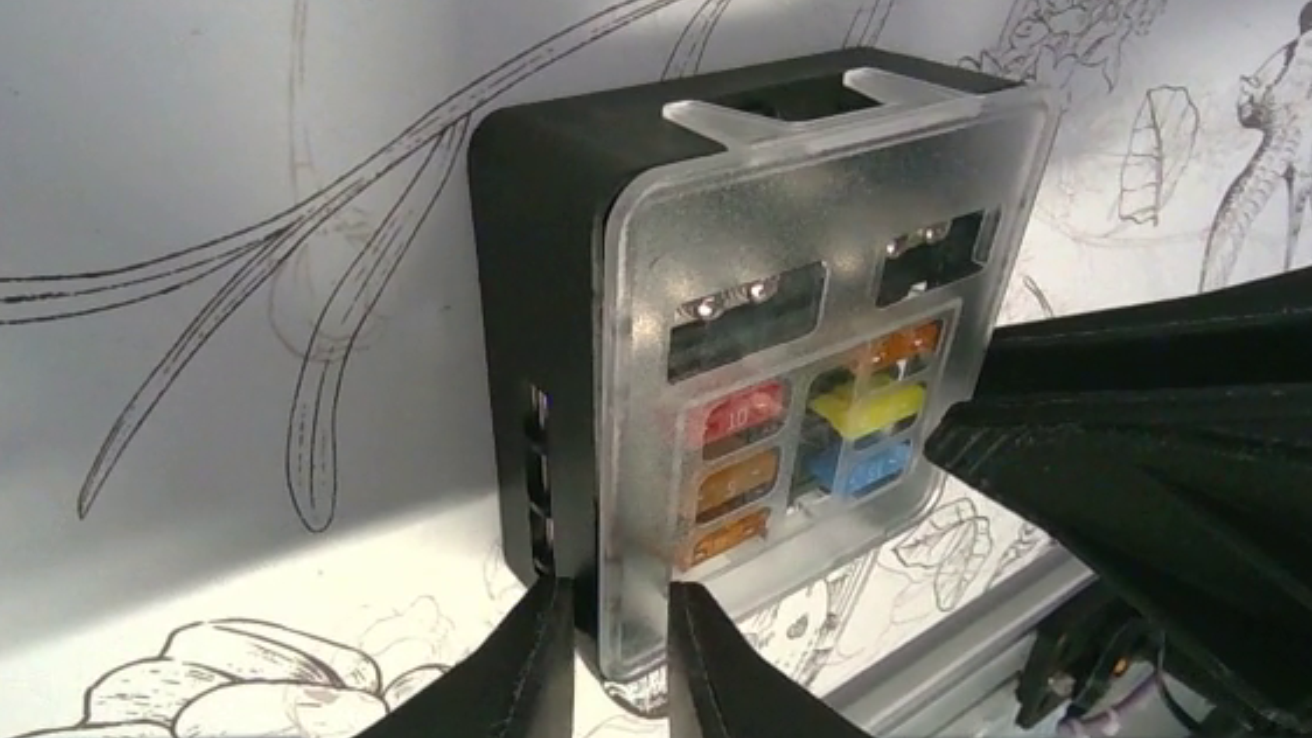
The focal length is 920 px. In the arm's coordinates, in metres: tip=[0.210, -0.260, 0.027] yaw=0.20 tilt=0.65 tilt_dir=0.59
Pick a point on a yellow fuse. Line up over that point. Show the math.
Yellow fuse: at (885, 407)
Where the gripper would land: (590, 596)
Error right in the picture ~ 0.055 m
Error up in the picture ~ 0.020 m
Picture right, in the arm's axes = (cos(yaw), sin(yaw)) = (cos(0.20), sin(0.20)) = (0.980, 0.199)
Picture up, in the arm's axes = (-sin(yaw), cos(yaw)) = (-0.199, 0.980)
Move = error right * picture right + error up * picture up = 0.055 * (0.980, 0.199) + 0.020 * (-0.199, 0.980) = (0.050, 0.031) m
Goal = tip + move = (0.210, -0.260) + (0.050, 0.031) = (0.260, -0.229) m
Length of the move = sqrt(0.050**2 + 0.031**2) = 0.059 m
Lined up before the move (within 0.02 m)? 0.059 >= 0.02, so no
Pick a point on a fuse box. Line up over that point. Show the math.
Fuse box: at (745, 267)
Where the gripper would land: (590, 596)
Error right in the picture ~ 0.020 m
Error up in the picture ~ 0.055 m
Picture right, in the arm's axes = (cos(yaw), sin(yaw)) = (cos(0.20), sin(0.20)) = (0.980, 0.199)
Picture up, in the arm's axes = (-sin(yaw), cos(yaw)) = (-0.199, 0.980)
Move = error right * picture right + error up * picture up = 0.020 * (0.980, 0.199) + 0.055 * (-0.199, 0.980) = (0.009, 0.058) m
Goal = tip + move = (0.210, -0.260) + (0.009, 0.058) = (0.219, -0.202) m
Length of the move = sqrt(0.009**2 + 0.058**2) = 0.059 m
Lined up before the move (within 0.02 m)? 0.059 >= 0.02, so no
